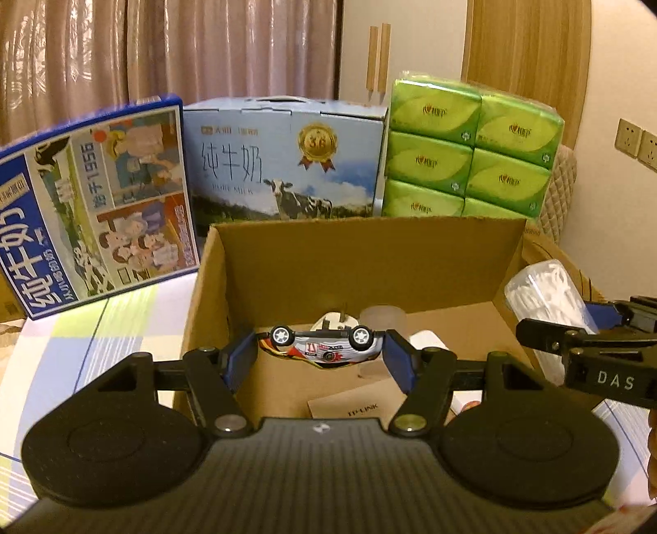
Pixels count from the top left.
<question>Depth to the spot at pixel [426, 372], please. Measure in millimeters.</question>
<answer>84 millimeters</answer>
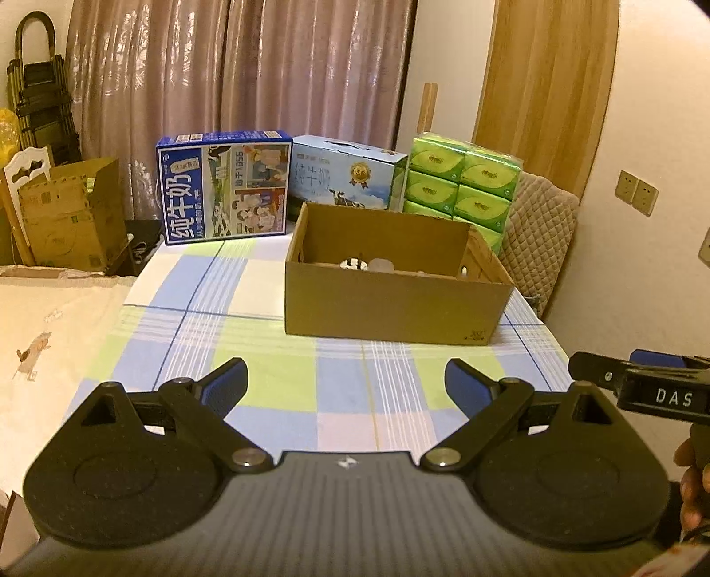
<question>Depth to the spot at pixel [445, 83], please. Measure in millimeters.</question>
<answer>952 millimeters</answer>
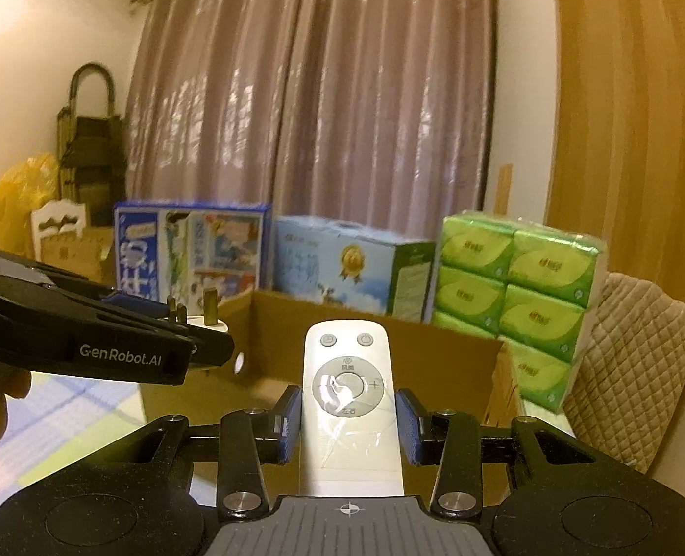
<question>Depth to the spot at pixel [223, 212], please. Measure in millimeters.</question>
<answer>557 millimeters</answer>
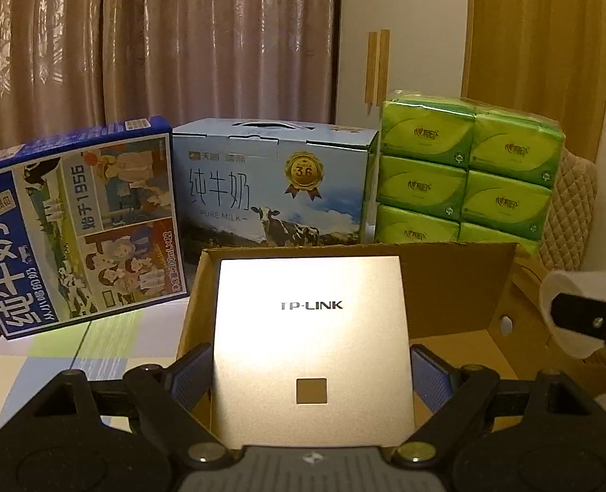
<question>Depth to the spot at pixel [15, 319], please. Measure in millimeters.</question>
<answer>339 millimeters</answer>
